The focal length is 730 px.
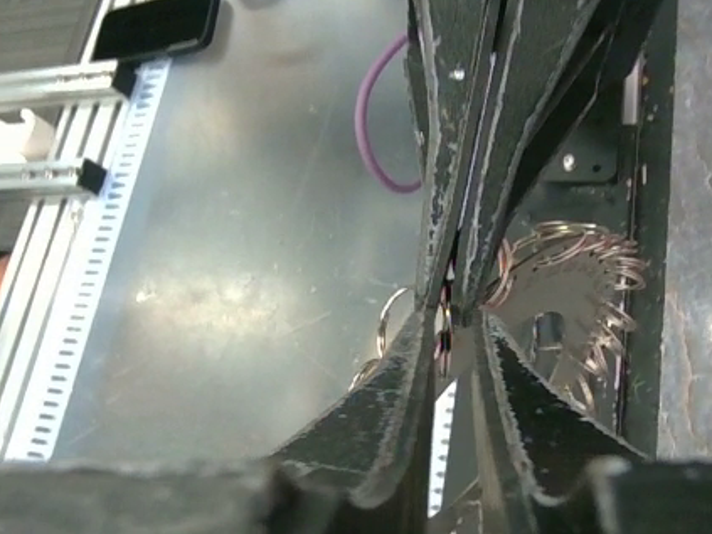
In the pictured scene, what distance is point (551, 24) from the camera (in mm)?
131

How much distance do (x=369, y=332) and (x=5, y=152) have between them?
48.3cm

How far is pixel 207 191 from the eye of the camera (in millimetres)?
684

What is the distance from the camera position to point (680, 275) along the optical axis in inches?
18.63

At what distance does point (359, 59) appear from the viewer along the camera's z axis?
0.659m

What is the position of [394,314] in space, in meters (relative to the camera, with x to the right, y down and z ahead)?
(0.032, 0.036, 0.558)

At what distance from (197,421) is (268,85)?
1.021 ft

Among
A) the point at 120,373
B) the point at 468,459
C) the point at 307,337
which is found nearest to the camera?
the point at 468,459

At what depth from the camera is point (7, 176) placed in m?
0.776

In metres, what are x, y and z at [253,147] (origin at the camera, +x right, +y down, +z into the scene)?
(-0.090, -0.109, 0.678)

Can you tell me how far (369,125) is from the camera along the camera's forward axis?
63.0cm

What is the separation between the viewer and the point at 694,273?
1.539 feet

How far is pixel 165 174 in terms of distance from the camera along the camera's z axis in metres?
0.715

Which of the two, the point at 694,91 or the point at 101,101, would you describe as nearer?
the point at 694,91

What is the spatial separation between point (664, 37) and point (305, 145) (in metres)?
0.316

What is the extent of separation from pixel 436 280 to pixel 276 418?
0.445 meters

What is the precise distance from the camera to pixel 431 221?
0.484 ft

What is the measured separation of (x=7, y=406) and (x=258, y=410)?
0.861 ft

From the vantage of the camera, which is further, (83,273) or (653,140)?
(83,273)

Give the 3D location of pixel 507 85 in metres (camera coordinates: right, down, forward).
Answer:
(0.029, -0.035, 0.136)

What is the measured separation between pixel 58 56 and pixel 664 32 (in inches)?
80.68

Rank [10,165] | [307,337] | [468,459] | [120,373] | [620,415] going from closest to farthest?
1. [620,415]
2. [468,459]
3. [307,337]
4. [120,373]
5. [10,165]

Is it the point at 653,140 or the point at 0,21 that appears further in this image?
the point at 0,21
